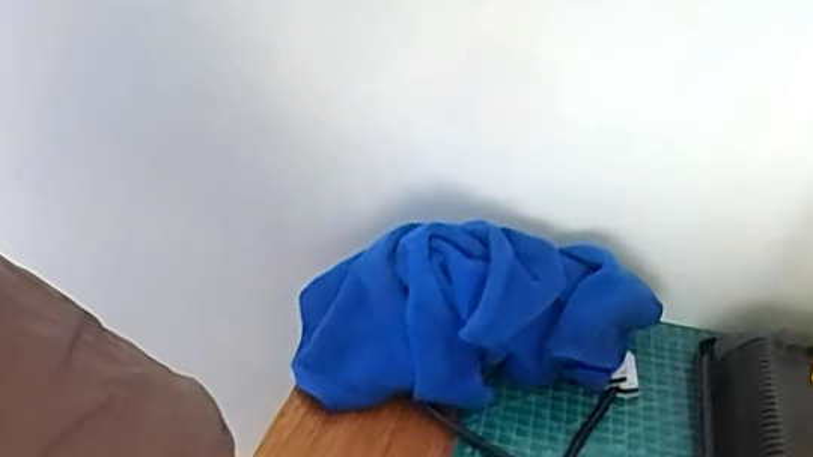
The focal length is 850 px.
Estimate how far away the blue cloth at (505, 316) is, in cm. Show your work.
Edges: (299, 314), (661, 309)
Real size ≈ 24.2 cm
Apparent size = √((661 - 299)² + (314 - 309)²) = 362 px
Depth = focal length × real size / apparent size = 850 × 24.2 / 362 = 56.8 cm
